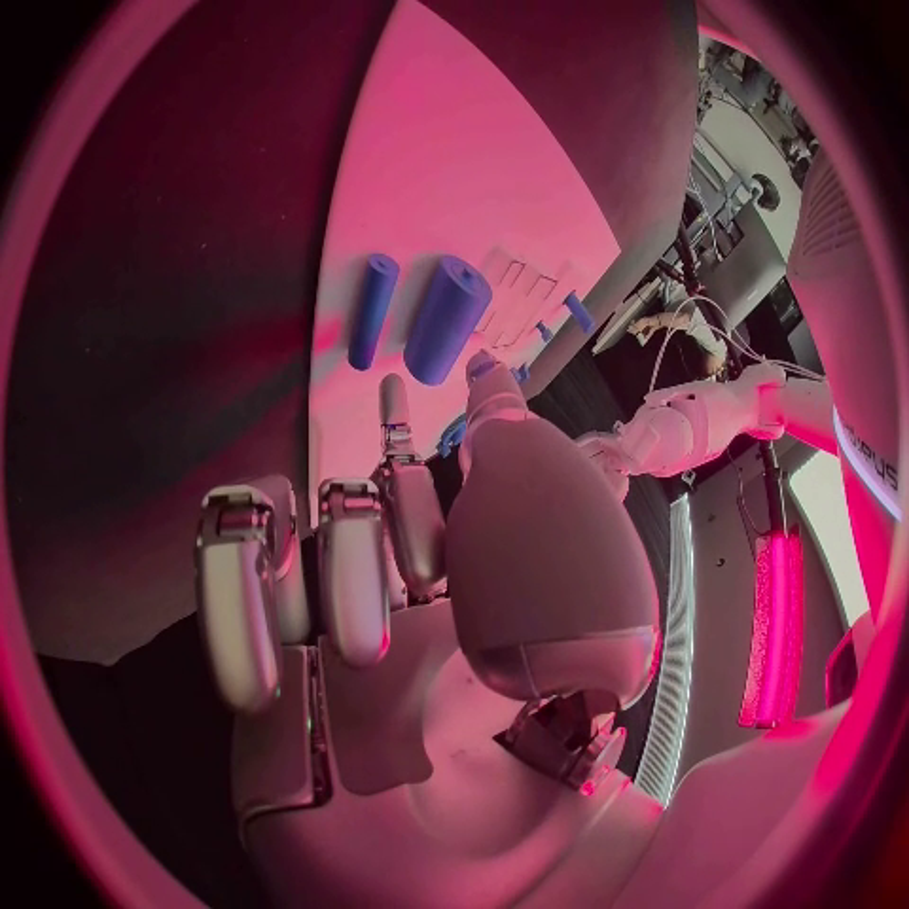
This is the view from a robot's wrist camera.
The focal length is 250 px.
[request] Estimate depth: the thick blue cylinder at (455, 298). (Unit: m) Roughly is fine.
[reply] Roughly 0.12 meters.
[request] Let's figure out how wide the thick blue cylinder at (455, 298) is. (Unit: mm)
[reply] Maybe 31 millimeters.
